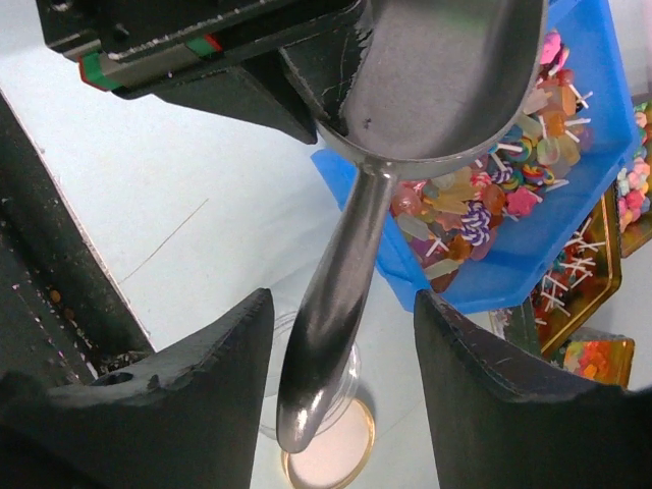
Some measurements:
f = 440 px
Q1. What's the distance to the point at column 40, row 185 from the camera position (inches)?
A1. About 9.9 in.

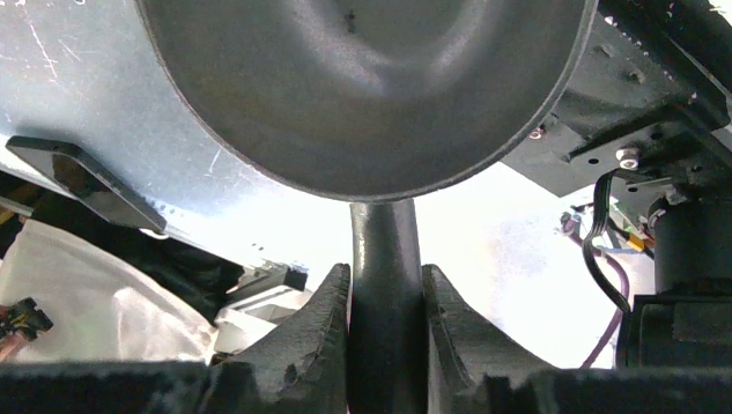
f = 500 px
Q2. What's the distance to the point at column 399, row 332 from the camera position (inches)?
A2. About 4.5 in.

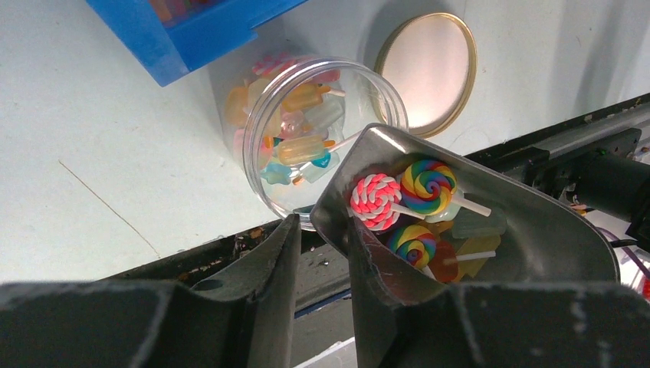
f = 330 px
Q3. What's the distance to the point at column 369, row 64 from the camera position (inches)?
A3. About 8.5 in.

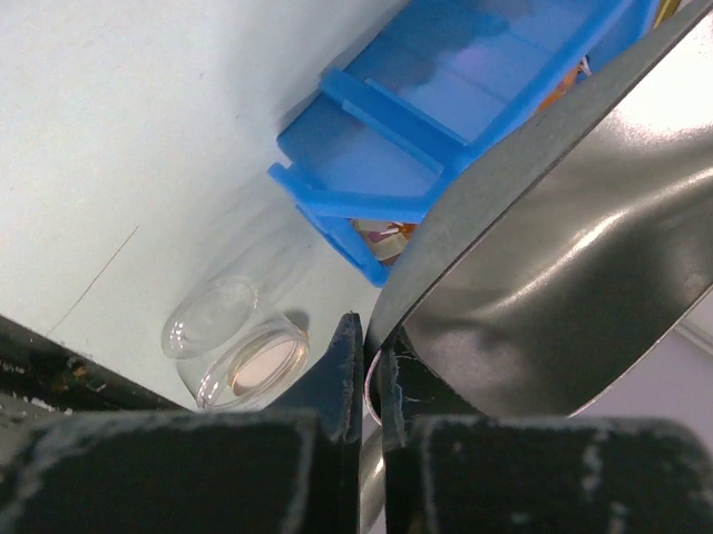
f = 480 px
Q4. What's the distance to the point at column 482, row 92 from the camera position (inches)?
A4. About 9.9 in.

